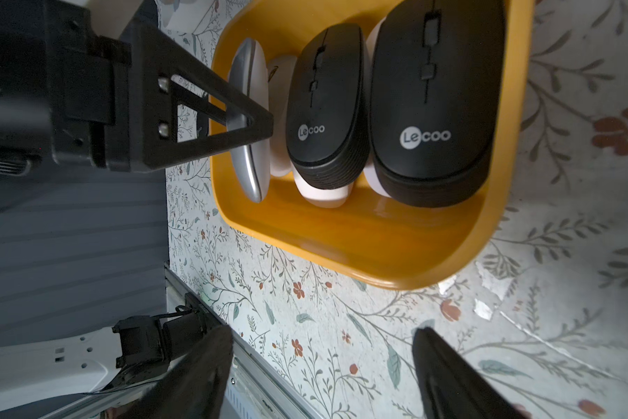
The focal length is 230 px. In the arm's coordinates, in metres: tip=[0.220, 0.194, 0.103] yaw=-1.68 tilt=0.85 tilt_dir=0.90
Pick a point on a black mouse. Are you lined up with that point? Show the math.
Black mouse: pixel (440, 39)
Spot straight below the gripper: (422, 277)
Error right in the image ≈ 0.026 m
Error up in the image ≈ 0.118 m
Image right, in the arm's axes = (cos(yaw), sin(yaw)) = (cos(-1.68), sin(-1.68)) = (-0.109, -0.994)
Image up, in the arm's axes = (-sin(yaw), cos(yaw)) = (0.994, -0.109)
Move = error right × image right + error up × image up = 0.026 × (-0.109, -0.994) + 0.118 × (0.994, -0.109) = (0.114, -0.039) m
Target = tip + move = (0.220, 0.194) + (0.114, -0.039) = (0.334, 0.155) m
Distance to move = √(0.114² + (-0.039)²) = 0.120 m
Lined up (within 0.02 m)? 0.120 ≥ 0.02, so no
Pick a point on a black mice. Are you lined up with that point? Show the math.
Black mice: pixel (326, 111)
Spot straight below the gripper: (422, 277)
Error right in the image ≈ -0.034 m
Error up in the image ≈ 0.100 m
Image right, in the arm's axes = (cos(yaw), sin(yaw)) = (cos(-1.68), sin(-1.68)) = (-0.109, -0.994)
Image up, in the arm's axes = (-sin(yaw), cos(yaw)) = (0.994, -0.109)
Move = error right × image right + error up × image up = -0.034 × (-0.109, -0.994) + 0.100 × (0.994, -0.109) = (0.103, 0.023) m
Target = tip + move = (0.220, 0.194) + (0.103, 0.023) = (0.323, 0.217) m
Distance to move = √(0.103² + 0.023²) = 0.106 m
Lined up (within 0.02 m)? 0.106 ≥ 0.02, so no
